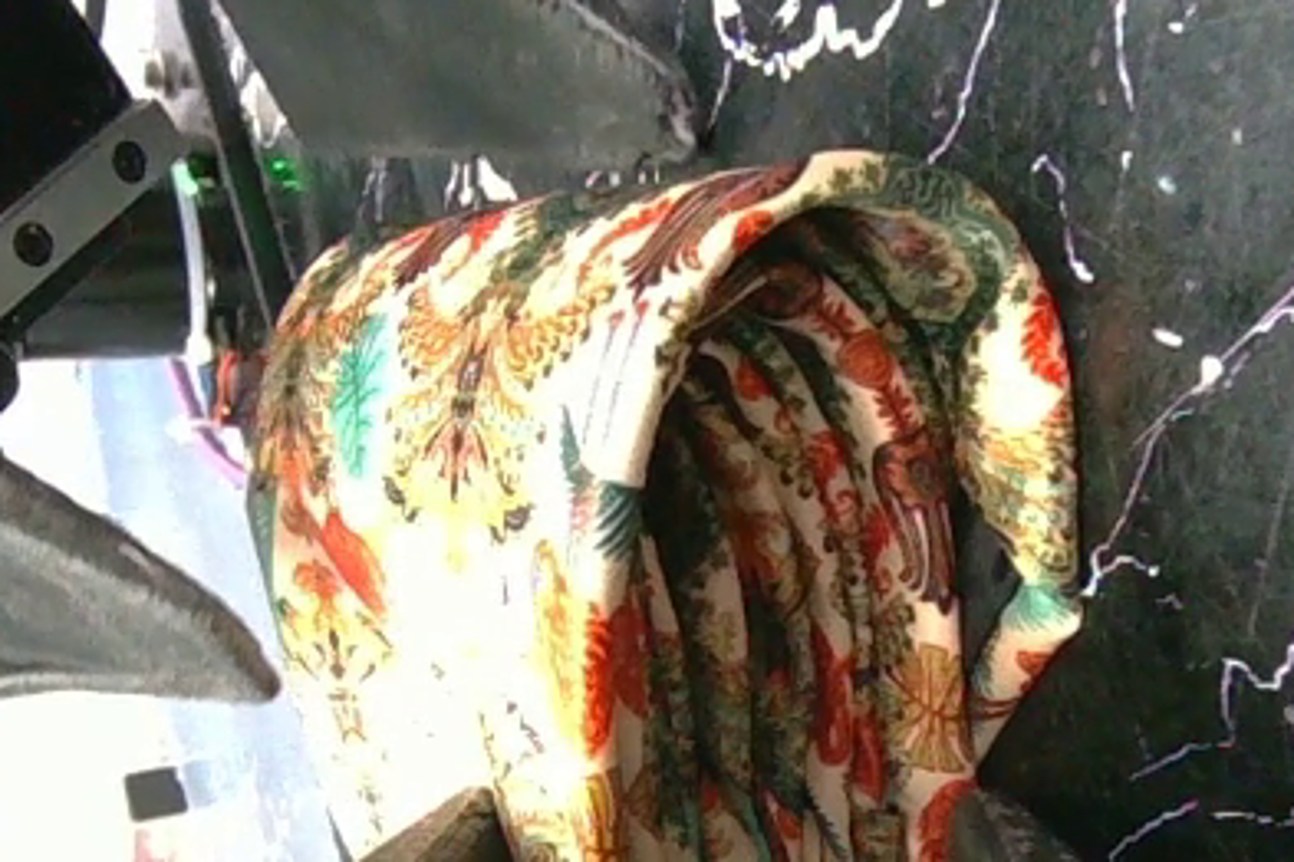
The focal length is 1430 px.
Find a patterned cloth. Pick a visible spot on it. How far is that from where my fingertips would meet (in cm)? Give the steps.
Where the fingertips would meet: at (723, 815), depth: about 14.9 cm
Patterned cloth: at (637, 403), depth: about 10.7 cm
Forward = object depth - fingertip depth = 10.7 - 14.9 = -4.2 cm
Right of the fingertips: about -0.4 cm
Down from the fingertips: about -3.6 cm
Total distance = sqrt(forward^2 + right^2 + down^2) = sqrt((-4.2)^2 + (-0.4)^2 + (-3.6)^2) = 5.5 cm
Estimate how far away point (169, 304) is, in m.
0.411
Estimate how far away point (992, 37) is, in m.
0.133
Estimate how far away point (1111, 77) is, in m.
0.121
